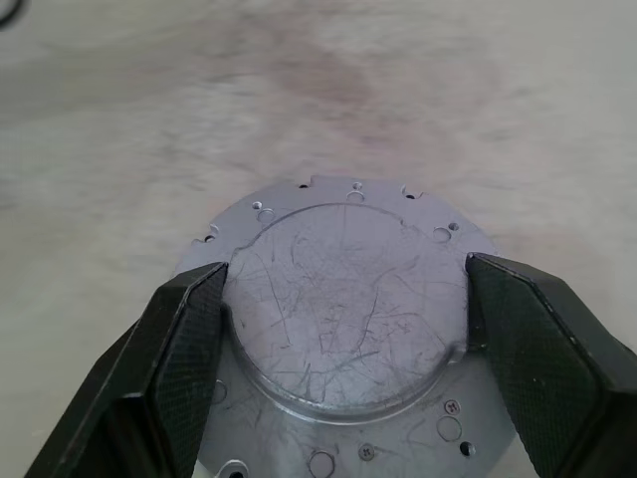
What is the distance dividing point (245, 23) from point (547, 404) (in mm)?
266

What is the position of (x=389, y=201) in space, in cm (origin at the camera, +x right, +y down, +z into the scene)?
(2.2, -1.1, 11.7)

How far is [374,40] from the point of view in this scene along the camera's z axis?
229 millimetres

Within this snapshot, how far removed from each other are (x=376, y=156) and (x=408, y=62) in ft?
0.244

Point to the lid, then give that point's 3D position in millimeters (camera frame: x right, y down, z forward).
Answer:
(338,328), at (6, 21, 91)

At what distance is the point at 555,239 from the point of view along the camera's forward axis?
0.472ft

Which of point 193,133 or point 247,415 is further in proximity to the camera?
point 193,133

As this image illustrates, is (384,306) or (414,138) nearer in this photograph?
(384,306)

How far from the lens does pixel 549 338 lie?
0.214ft

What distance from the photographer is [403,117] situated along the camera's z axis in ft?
0.621

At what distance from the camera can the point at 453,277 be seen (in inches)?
3.91

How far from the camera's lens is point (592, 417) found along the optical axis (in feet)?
0.187

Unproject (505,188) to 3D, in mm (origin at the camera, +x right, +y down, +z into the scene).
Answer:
(77, -20, 159)

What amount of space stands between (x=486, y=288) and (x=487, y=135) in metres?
0.110

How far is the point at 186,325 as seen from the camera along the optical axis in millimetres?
72

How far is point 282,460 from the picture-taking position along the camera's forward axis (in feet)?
0.256

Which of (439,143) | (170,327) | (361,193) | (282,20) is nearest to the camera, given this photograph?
(170,327)

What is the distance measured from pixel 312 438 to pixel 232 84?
0.193 m
